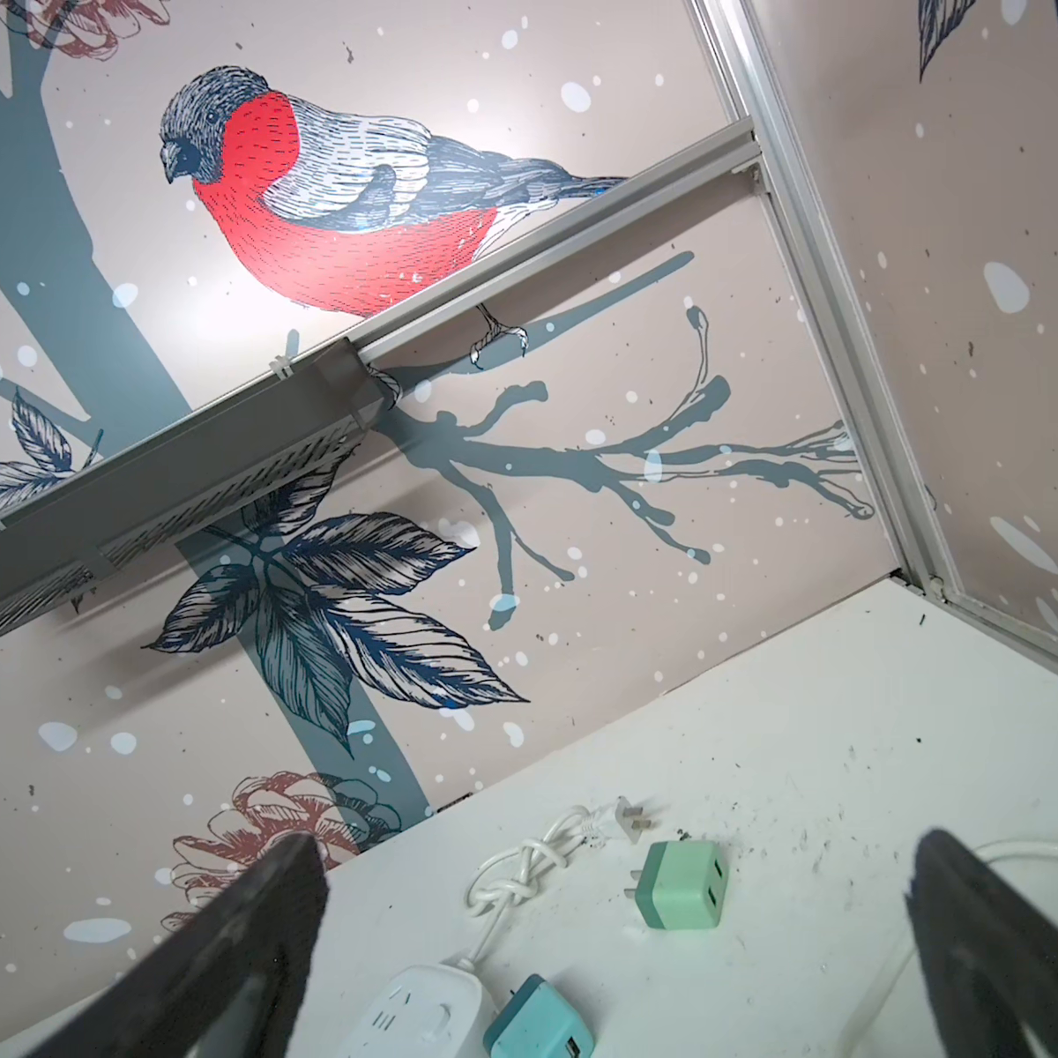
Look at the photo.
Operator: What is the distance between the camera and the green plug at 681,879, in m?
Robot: Depth: 0.350 metres.
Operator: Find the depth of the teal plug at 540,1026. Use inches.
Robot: 12.1 inches from the camera.
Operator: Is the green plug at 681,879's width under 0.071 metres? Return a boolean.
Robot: true
